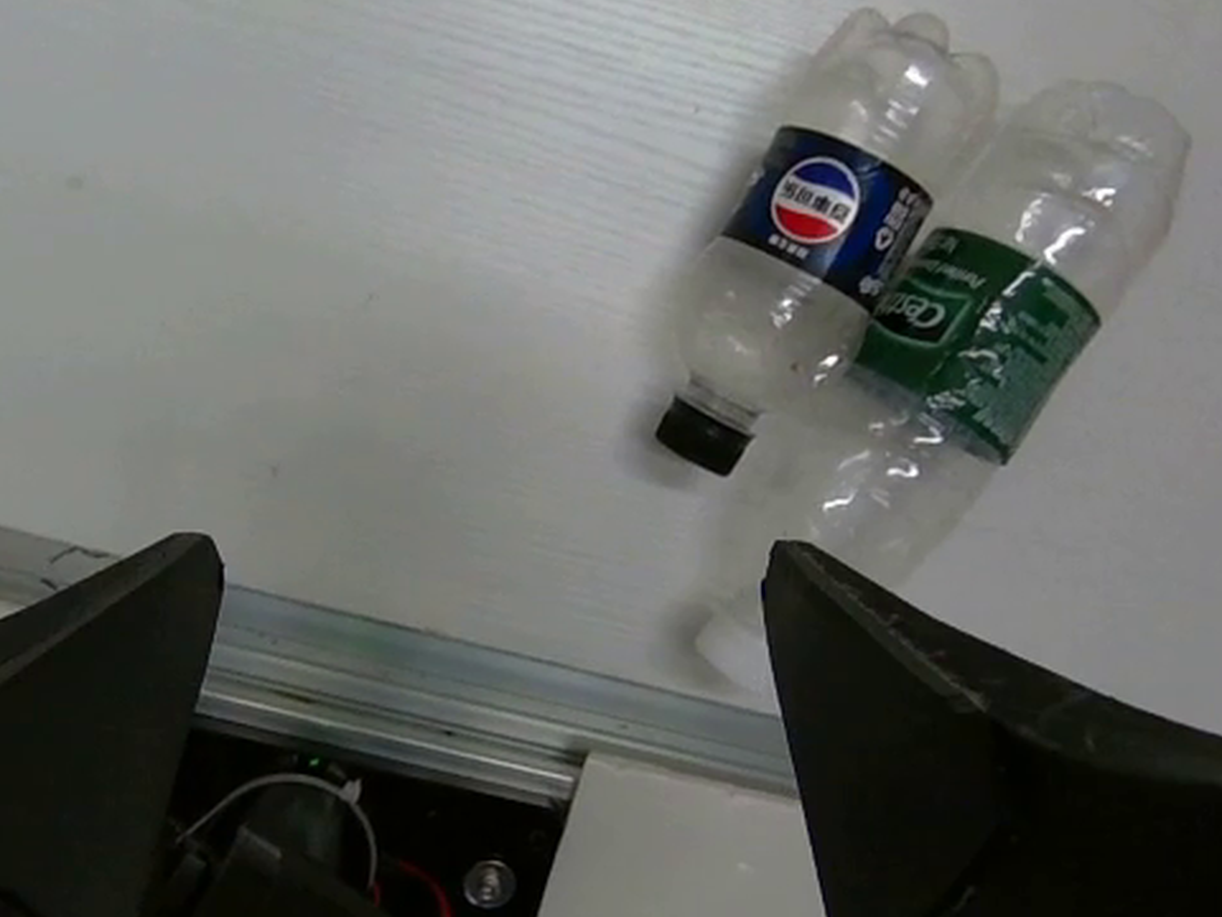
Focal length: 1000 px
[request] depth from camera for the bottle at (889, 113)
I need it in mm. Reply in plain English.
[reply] From the lens, the bottle at (889, 113) is about 305 mm away.
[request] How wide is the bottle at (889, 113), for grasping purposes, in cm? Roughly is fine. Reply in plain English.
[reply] The span of the bottle at (889, 113) from edge to edge is 5 cm.
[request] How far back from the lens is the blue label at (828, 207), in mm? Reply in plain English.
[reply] The blue label at (828, 207) lies at roughly 311 mm from the camera.
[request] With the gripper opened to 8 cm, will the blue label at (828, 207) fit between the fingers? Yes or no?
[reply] yes
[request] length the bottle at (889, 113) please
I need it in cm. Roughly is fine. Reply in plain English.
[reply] The object referred to as the bottle at (889, 113) is roughly 16 cm long.
